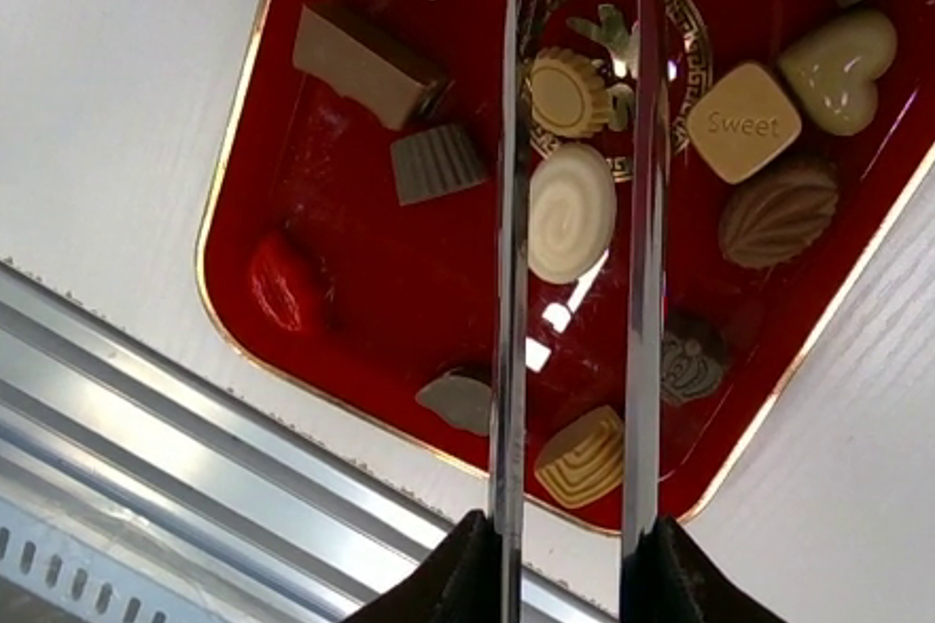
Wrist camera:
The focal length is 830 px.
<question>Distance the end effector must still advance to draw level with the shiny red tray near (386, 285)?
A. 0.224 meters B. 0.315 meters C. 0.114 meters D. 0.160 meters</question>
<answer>C. 0.114 meters</answer>
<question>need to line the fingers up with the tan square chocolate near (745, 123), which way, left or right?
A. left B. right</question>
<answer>B. right</answer>
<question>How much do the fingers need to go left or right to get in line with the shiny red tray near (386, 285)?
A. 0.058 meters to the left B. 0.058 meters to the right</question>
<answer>A. 0.058 meters to the left</answer>
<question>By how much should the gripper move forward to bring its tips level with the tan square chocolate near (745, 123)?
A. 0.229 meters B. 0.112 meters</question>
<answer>B. 0.112 meters</answer>
